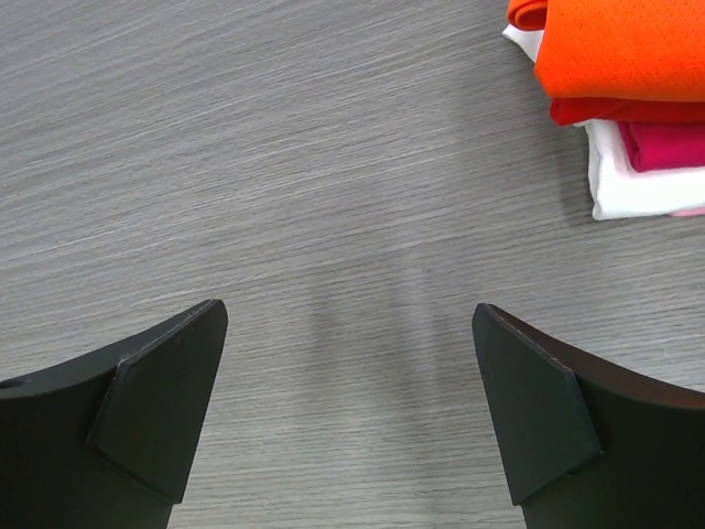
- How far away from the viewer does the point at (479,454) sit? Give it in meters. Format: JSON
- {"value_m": 0.198}
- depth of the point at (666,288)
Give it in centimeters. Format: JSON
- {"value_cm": 19.2}
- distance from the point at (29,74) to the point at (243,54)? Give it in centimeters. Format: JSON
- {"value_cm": 19.6}
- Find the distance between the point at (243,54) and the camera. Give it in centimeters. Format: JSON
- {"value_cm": 28.7}
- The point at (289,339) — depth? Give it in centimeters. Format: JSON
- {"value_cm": 23.5}
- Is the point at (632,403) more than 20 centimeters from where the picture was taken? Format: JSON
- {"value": false}
